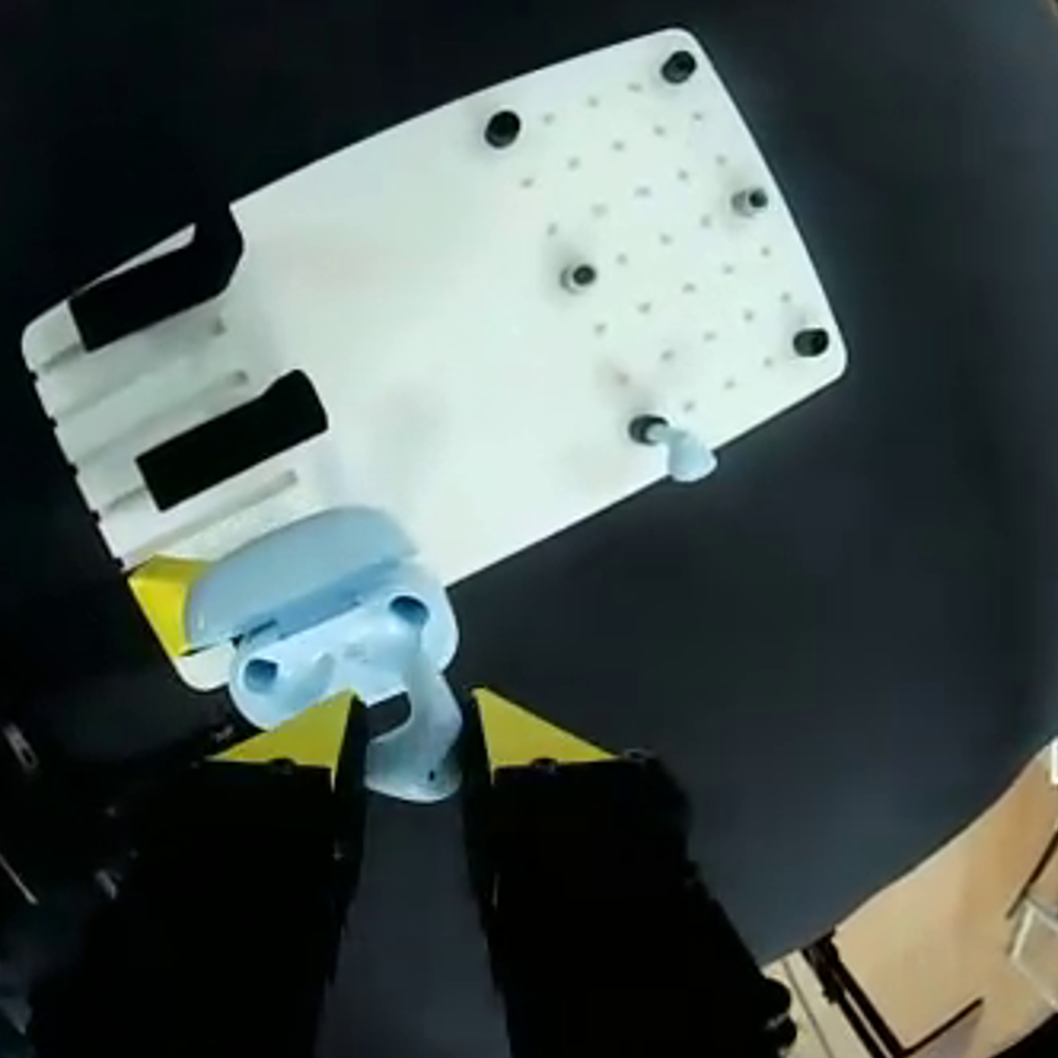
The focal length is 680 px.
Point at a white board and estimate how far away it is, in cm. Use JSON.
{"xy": [485, 285], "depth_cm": 23.3}
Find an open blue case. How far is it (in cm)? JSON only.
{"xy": [301, 603], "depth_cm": 12.8}
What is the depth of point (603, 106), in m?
0.229
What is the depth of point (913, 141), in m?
0.244
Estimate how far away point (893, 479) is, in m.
0.261
